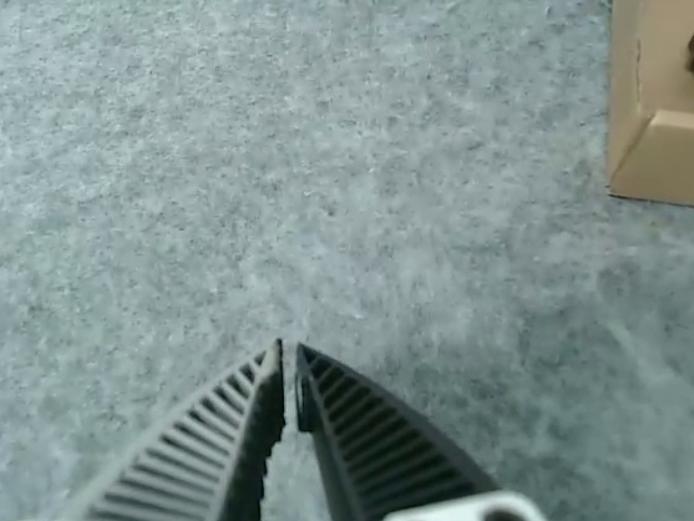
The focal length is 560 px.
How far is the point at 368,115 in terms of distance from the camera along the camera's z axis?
207 millimetres

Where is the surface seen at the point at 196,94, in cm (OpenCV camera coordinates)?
(-5.8, -6.4, 21.7)

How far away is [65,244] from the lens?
19.2cm

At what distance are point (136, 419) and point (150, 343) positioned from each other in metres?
0.023

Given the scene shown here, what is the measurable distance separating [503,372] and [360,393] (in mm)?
73

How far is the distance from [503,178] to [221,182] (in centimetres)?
9.9

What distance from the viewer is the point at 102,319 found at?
0.595 ft

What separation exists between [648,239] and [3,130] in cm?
23.5

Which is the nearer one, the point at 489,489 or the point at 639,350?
the point at 489,489

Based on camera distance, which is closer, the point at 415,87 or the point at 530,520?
the point at 530,520

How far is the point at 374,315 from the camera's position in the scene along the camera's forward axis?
175mm

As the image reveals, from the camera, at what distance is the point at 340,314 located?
0.176 m

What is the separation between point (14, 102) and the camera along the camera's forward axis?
222 mm

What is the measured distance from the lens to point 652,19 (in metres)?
0.223

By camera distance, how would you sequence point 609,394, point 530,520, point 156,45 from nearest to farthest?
point 530,520, point 609,394, point 156,45

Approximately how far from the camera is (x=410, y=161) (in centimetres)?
19.8

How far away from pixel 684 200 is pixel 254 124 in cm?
15.0

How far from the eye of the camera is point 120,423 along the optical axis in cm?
16.8

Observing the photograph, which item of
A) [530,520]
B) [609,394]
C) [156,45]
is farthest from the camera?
[156,45]

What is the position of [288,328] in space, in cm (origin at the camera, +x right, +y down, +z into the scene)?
(-1.8, 2.1, 17.7)

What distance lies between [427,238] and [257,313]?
6.1 cm

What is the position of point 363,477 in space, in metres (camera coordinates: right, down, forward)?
(0.003, 0.034, 0.088)
